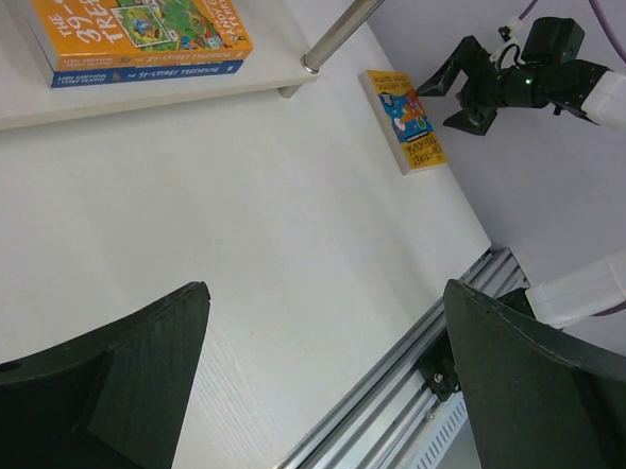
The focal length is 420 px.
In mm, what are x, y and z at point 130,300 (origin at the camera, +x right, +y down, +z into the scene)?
(-172, 63, 392)

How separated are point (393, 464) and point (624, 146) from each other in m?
0.616

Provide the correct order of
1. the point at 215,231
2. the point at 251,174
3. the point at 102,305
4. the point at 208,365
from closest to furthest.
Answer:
the point at 102,305 < the point at 208,365 < the point at 215,231 < the point at 251,174

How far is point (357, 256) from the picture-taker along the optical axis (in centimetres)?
59.1

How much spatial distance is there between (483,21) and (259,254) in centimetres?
59.9

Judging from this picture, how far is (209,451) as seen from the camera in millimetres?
388

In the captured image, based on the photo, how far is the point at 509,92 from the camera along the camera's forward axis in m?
0.601

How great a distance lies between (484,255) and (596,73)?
40.0 cm

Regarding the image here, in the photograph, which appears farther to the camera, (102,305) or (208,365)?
(208,365)

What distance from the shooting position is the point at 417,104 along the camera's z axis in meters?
0.796

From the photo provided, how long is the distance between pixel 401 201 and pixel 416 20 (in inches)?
15.29

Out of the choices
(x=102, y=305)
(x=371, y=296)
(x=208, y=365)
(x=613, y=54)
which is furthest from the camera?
(x=613, y=54)

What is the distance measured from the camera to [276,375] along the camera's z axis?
45.5cm

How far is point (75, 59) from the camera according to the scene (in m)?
0.332

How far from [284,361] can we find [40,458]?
1.360 ft

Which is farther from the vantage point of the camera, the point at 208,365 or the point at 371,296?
the point at 371,296

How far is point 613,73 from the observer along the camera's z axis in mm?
491

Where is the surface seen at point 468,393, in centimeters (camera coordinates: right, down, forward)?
(4.7, 4.8, 12.3)

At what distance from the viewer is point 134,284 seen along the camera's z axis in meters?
0.399

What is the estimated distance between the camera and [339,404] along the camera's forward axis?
0.490 meters

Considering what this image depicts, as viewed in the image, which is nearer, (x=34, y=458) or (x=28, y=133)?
(x=34, y=458)

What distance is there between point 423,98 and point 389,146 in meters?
0.201

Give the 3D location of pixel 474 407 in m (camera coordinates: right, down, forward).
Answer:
(0.046, 0.050, 0.116)
